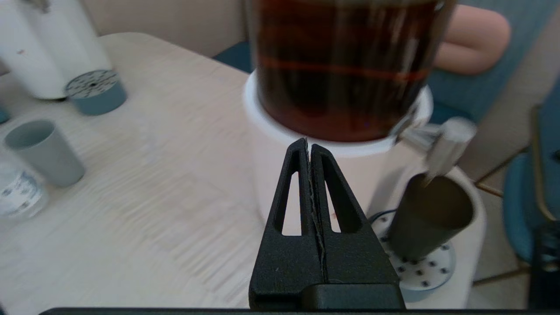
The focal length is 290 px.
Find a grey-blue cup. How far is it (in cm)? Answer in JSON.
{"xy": [43, 151], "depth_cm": 47.5}
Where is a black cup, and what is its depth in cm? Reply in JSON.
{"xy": [427, 222], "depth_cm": 30.3}
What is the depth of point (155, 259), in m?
0.440
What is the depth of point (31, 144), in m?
0.492
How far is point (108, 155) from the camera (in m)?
0.592
